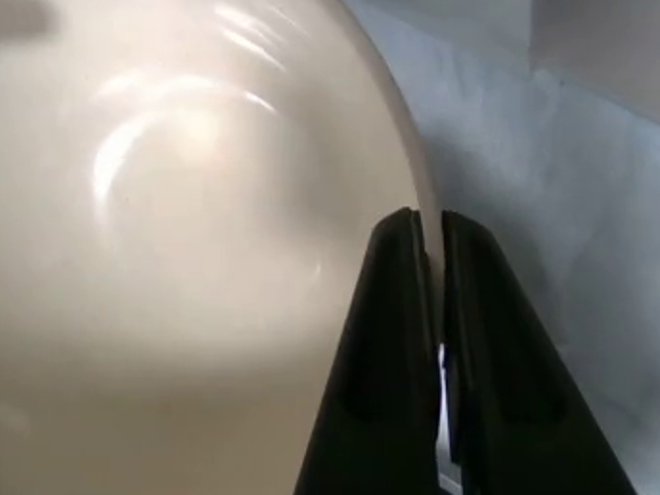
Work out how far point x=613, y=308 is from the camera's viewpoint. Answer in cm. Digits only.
60.4
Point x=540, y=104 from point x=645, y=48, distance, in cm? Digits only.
17.5
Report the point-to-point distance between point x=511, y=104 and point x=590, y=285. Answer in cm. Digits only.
20.3
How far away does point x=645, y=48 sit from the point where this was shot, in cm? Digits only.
45.0
